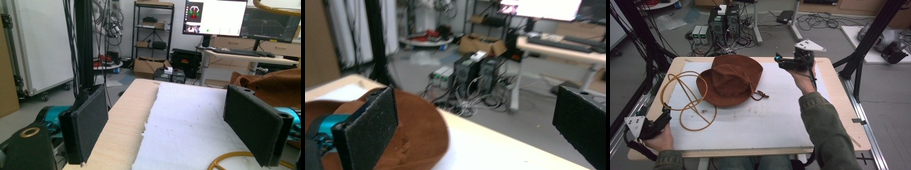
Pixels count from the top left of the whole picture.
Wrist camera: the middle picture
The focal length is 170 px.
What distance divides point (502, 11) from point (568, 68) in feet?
2.80

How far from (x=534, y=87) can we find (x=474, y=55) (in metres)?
0.95

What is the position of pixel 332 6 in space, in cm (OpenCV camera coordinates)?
(-121.7, -77.6, 170.9)

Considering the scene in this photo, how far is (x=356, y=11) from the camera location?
6.229ft

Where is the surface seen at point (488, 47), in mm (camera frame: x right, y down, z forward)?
(494, -553, 2549)

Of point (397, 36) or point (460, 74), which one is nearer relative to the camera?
point (460, 74)

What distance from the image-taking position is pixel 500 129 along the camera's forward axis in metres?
1.48

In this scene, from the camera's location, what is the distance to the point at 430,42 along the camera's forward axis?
2.94 m

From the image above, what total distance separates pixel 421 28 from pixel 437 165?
9.831 ft

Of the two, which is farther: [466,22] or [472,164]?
[466,22]

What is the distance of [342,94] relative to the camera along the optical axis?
0.56 metres

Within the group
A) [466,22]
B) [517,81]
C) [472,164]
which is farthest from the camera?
[466,22]

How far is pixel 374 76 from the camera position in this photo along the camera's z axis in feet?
4.83

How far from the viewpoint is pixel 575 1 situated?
1335 millimetres

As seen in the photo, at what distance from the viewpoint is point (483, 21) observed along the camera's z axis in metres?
3.00

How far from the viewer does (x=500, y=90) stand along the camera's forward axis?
2.03 metres

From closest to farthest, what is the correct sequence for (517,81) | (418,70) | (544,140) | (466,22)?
1. (544,140)
2. (517,81)
3. (418,70)
4. (466,22)

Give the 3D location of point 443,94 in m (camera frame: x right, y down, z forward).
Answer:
(-0.126, 0.101, 1.838)

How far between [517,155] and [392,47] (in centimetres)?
258.3

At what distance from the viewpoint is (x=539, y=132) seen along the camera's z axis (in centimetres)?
147.7

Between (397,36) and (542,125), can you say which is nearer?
(542,125)

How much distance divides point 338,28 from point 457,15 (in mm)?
2170

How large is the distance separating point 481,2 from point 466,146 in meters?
3.32
